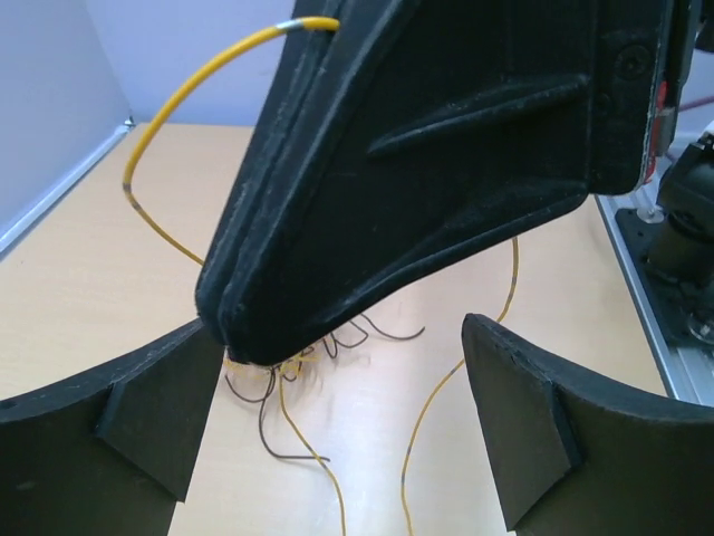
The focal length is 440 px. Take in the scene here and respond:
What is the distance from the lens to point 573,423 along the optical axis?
76 millimetres

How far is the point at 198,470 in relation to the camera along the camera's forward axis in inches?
13.18

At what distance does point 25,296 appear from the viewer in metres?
0.465

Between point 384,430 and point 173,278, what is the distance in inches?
11.19

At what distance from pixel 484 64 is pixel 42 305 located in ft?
1.715

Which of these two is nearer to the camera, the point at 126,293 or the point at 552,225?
the point at 126,293

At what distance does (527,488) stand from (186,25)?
2.449 ft

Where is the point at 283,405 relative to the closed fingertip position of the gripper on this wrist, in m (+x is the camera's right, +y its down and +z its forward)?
(-0.059, 0.096, 0.221)

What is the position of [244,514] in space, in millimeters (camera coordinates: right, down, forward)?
(-83, 173, 313)

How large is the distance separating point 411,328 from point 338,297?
36.1cm

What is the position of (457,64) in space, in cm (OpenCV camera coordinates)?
(1.7, -3.7, 7.7)

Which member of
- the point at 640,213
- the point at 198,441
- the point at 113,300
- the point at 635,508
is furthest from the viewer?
the point at 640,213

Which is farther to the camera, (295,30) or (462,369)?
(462,369)

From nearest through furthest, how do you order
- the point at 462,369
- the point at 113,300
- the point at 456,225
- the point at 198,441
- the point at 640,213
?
1. the point at 456,225
2. the point at 198,441
3. the point at 462,369
4. the point at 113,300
5. the point at 640,213

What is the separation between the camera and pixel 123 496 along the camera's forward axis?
88mm

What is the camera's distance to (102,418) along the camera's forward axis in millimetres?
81

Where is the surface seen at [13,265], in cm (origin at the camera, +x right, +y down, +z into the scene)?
(-40.1, -1.0, 50.0)

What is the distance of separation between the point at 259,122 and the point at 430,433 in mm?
328

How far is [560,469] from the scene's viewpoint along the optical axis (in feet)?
0.266

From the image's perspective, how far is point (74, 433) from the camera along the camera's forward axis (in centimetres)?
7.3

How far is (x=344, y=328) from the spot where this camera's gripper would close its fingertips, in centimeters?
28.0

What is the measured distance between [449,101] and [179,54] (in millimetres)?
736

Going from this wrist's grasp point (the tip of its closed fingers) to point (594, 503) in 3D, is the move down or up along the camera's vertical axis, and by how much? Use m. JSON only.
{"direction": "down", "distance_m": 0.021}

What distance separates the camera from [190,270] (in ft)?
1.594

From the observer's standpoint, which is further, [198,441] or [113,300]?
[113,300]

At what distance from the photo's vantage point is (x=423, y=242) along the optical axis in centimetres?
8.2

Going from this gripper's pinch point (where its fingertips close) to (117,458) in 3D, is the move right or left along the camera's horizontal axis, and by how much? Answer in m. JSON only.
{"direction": "left", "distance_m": 0.042}
